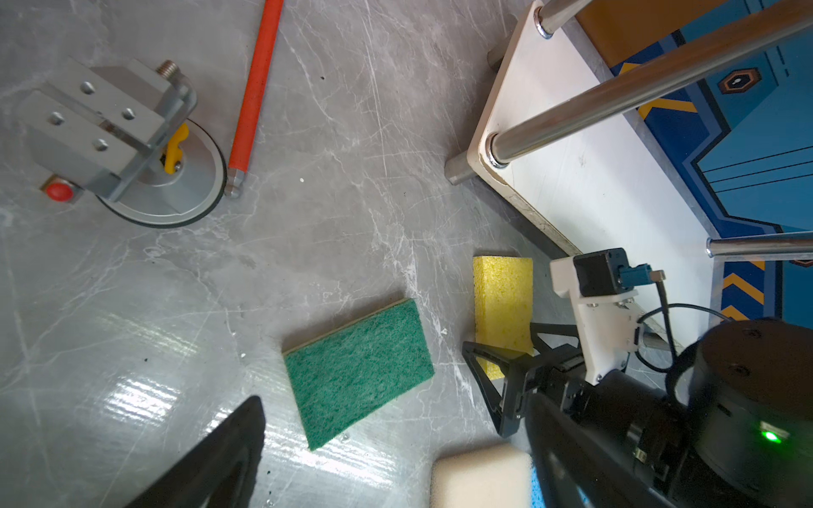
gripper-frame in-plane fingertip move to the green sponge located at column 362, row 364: 28 millimeters left / 89 millimeters down.
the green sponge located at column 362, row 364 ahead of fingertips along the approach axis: 100 millimeters.
